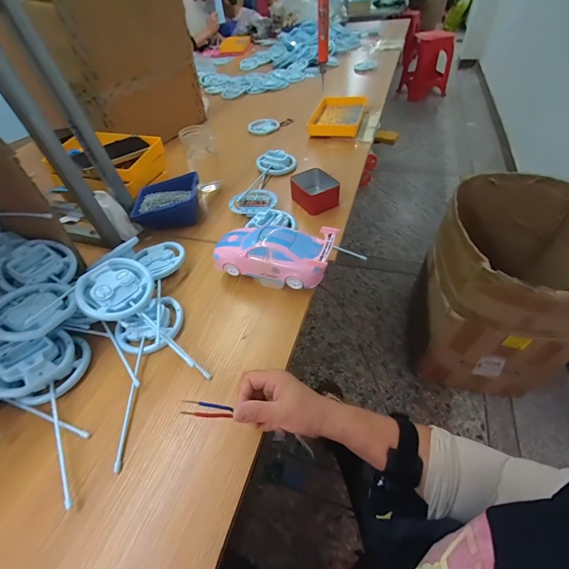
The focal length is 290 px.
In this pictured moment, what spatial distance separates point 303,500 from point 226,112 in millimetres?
1394

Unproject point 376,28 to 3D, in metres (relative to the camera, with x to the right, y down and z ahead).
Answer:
(0.430, -1.192, 1.363)

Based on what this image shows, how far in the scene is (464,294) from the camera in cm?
76.5

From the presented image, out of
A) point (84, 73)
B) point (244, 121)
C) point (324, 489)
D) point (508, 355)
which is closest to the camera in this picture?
point (84, 73)

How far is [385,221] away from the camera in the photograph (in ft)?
5.24

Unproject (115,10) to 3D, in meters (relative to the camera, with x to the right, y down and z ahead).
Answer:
(-0.392, -0.635, 0.678)

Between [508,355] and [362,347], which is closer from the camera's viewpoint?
[508,355]

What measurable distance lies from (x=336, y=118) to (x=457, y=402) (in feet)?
3.41

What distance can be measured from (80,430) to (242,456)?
220 mm

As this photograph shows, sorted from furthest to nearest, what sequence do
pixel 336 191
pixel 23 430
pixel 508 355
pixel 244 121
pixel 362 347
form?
pixel 362 347 → pixel 244 121 → pixel 508 355 → pixel 336 191 → pixel 23 430

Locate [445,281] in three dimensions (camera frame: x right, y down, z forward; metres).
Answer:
(0.463, -0.009, 0.843)

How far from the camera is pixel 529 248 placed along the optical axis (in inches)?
37.54

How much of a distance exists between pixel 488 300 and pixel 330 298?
71.7 centimetres

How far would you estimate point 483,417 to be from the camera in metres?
0.99

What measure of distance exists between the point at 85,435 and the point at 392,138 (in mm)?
1960

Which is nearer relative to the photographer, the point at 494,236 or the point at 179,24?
the point at 179,24

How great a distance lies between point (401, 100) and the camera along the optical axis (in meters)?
2.00

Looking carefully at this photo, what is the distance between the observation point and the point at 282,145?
100.4cm

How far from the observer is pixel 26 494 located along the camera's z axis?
1.132ft

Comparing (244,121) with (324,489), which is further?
(244,121)

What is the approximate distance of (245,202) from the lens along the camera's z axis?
2.105 ft

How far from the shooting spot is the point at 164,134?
89.8cm

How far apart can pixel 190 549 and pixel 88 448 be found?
177mm
